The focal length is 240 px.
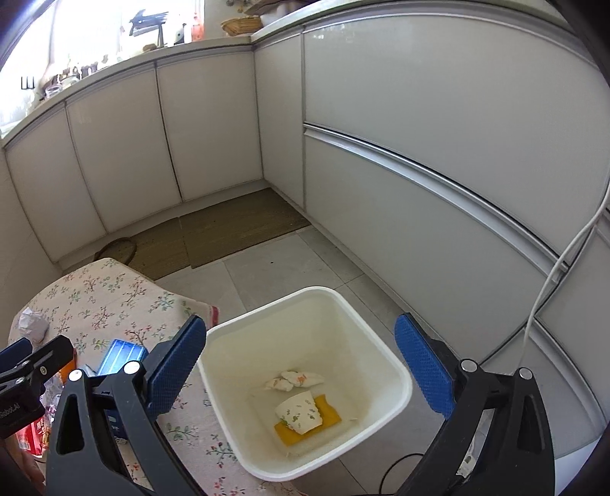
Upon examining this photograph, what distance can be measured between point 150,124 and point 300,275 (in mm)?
813

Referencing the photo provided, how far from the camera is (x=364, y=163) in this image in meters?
0.49

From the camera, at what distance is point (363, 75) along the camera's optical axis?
0.37 metres

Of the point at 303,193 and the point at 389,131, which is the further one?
the point at 303,193

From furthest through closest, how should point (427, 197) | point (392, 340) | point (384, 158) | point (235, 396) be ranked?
point (392, 340)
point (384, 158)
point (427, 197)
point (235, 396)

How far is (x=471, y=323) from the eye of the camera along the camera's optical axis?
1.173ft

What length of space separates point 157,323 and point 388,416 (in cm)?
34.2

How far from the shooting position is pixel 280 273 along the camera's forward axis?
74.2 cm

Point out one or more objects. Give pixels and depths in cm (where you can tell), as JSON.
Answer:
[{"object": "yellow packet", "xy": [328, 418], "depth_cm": 39.4}, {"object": "cable", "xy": [548, 281]}, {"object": "white bin", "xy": [262, 319], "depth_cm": 33.0}, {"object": "paper cup", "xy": [299, 413], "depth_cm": 38.5}, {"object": "white wad", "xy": [293, 380], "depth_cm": 44.9}]

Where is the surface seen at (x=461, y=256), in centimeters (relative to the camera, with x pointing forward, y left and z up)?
(34.7, -28.5, -0.7)

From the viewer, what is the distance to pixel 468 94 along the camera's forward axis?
8.63 inches

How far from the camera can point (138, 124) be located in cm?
64.3

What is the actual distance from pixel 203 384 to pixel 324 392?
0.31 m

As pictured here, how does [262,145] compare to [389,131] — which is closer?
[389,131]

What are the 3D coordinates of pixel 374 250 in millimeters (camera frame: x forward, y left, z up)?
(577, -186, 3)

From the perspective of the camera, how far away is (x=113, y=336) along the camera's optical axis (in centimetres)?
27.3

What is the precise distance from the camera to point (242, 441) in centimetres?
20.5

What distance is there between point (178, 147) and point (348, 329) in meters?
0.91
